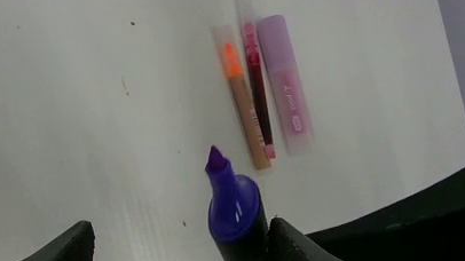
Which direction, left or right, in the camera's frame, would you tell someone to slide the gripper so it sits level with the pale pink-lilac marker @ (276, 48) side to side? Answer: right
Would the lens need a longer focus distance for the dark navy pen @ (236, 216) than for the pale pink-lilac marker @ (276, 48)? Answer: no
